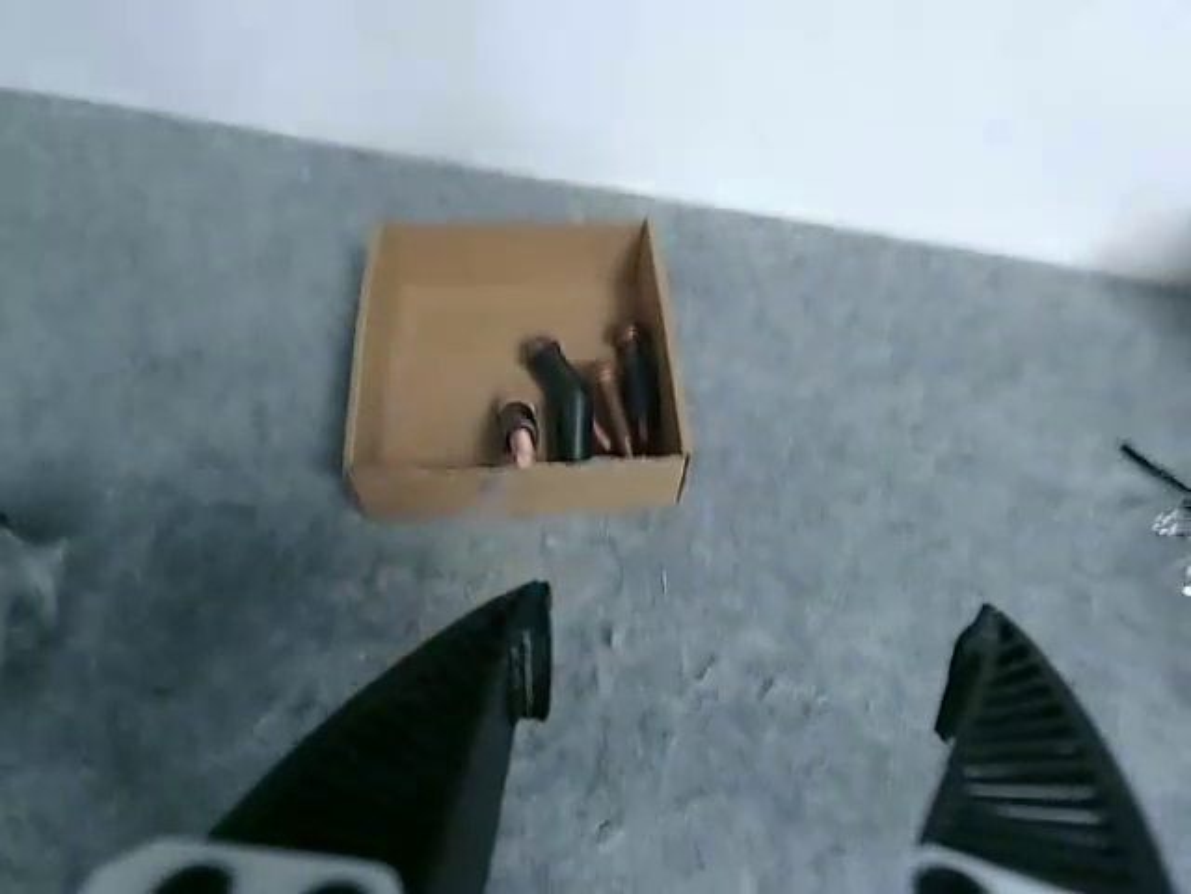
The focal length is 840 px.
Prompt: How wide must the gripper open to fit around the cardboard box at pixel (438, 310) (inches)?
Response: 6.0 inches

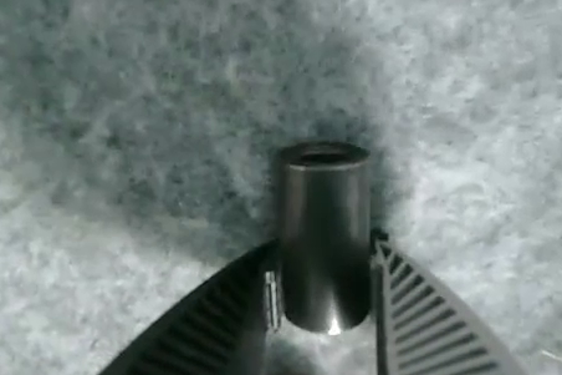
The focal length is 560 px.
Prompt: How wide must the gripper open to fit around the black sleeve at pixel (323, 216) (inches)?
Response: 0.7 inches

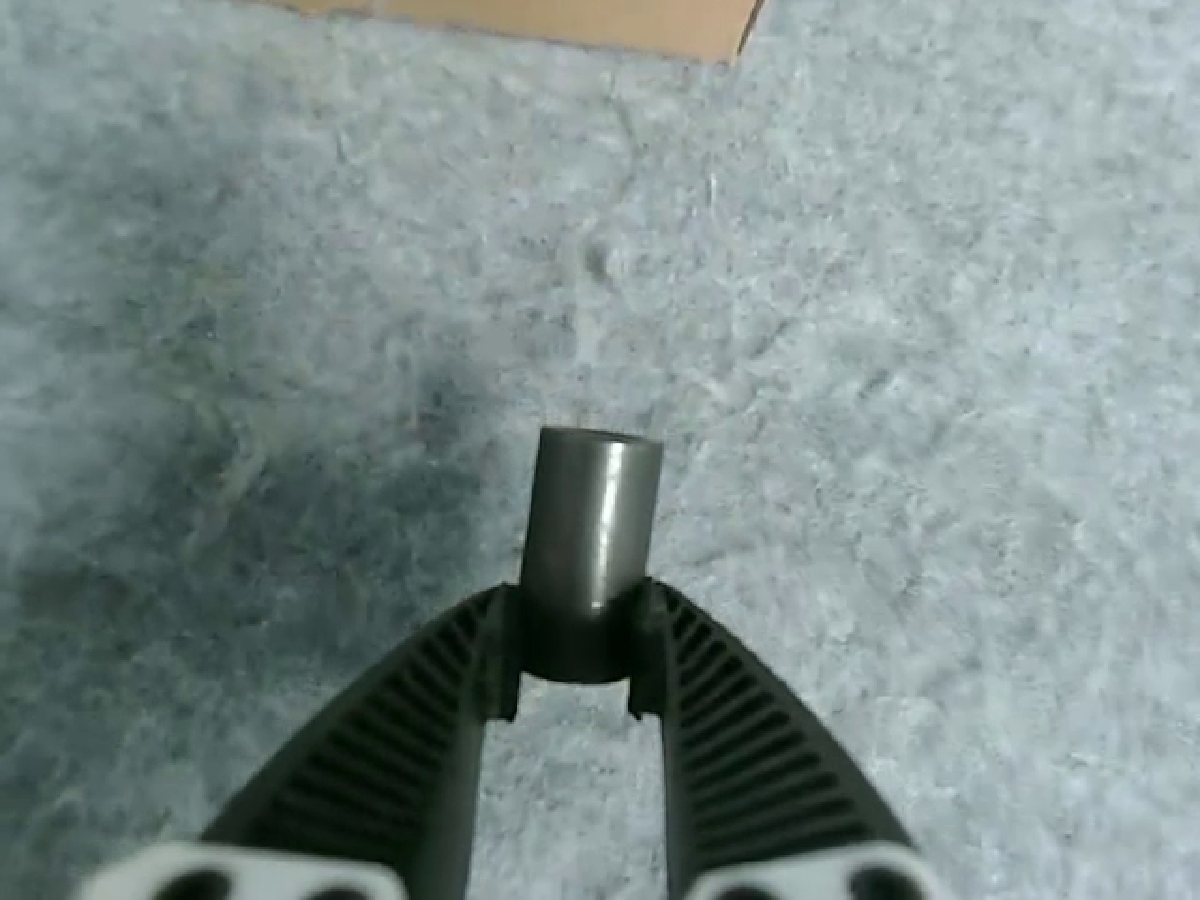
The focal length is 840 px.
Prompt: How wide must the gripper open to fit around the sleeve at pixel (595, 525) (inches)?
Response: 0.7 inches

